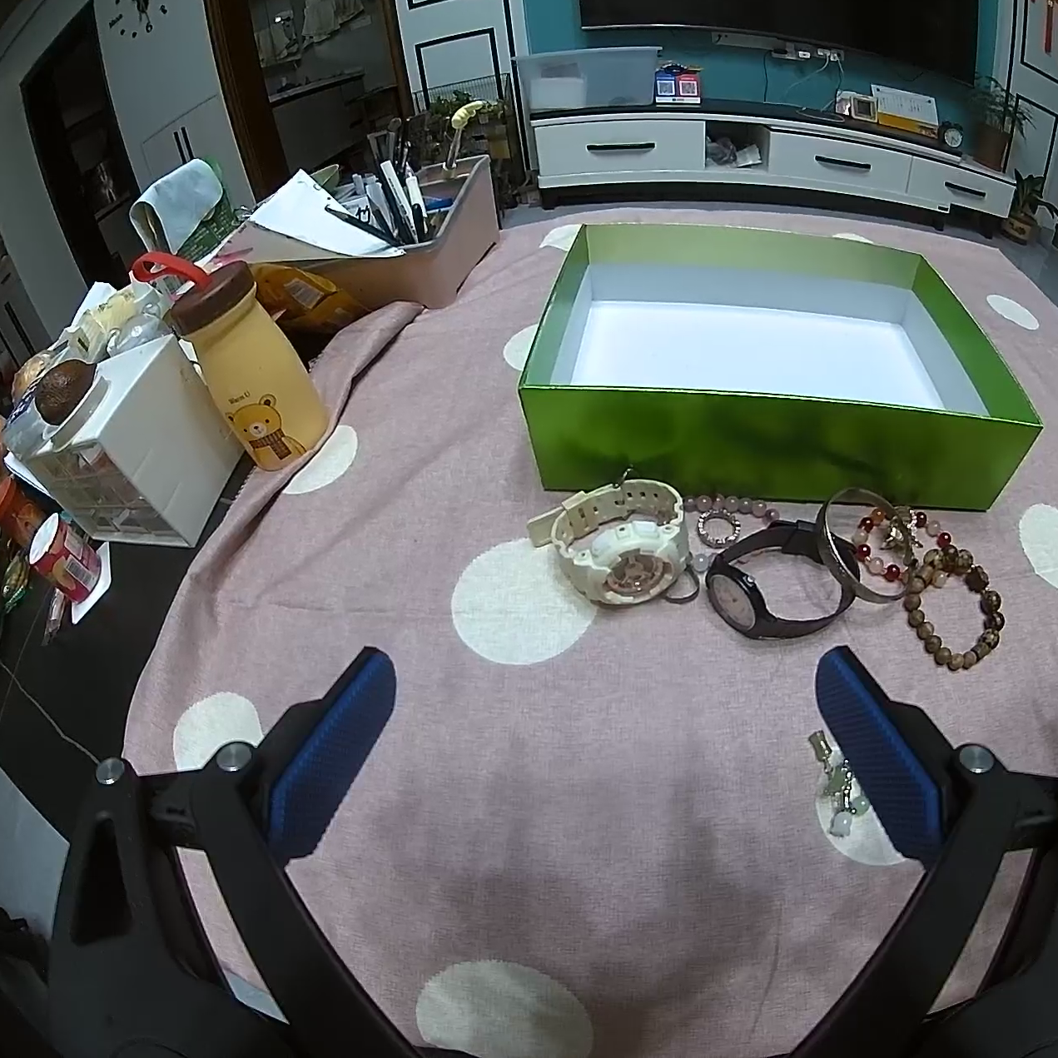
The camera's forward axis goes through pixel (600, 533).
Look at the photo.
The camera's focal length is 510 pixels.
What is the position of the yellow bear bottle in meters, measured from the camera along the axes x right, y down, z forward?

(-0.221, -0.077, 0.268)

